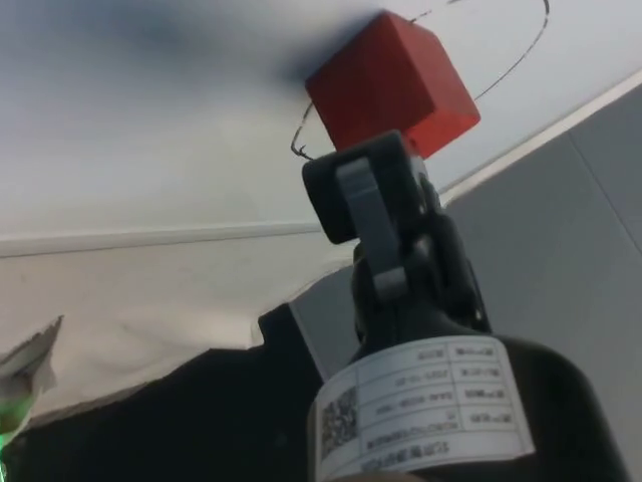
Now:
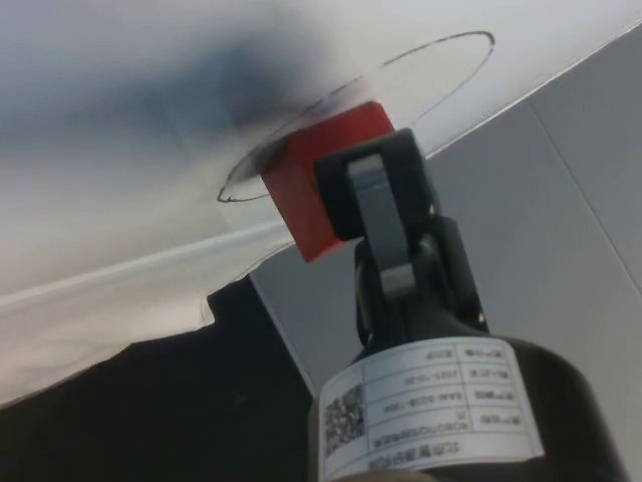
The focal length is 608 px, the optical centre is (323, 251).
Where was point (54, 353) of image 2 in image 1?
[119, 347]
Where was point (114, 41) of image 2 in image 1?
out of view
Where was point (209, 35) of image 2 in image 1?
out of view
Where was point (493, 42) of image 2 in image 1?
[548, 12]
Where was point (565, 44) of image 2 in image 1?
[614, 45]
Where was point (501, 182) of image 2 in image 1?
[553, 235]
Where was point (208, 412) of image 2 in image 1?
[251, 450]
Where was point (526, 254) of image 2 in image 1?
[579, 308]
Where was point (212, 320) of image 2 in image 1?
[261, 341]
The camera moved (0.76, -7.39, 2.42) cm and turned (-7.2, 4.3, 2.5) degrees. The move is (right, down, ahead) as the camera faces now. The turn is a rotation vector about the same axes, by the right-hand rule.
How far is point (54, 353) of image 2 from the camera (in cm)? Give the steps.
Match in image 1: (119, 347)
Lens distortion: small
With the camera's turn undone = (119, 347) rotated by (7.2, -4.3, -2.5) degrees = (73, 281)
Disparity in y = 281 - 353 = -72 px
Pixels from centre = 281 - 251 = 30 px
Depth = (focal length × move down - pixels from centre × move ahead) / disparity = (608 × (-7.39) - 30 × 2.42) / (-72) = (-4493.12 - 72.6) / (-72) = -4565.72 / (-72) = 63.4 cm
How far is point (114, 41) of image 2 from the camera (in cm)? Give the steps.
Match in image 1: out of view, so can't triangulate
Depth by eye ≈ 13.4 cm
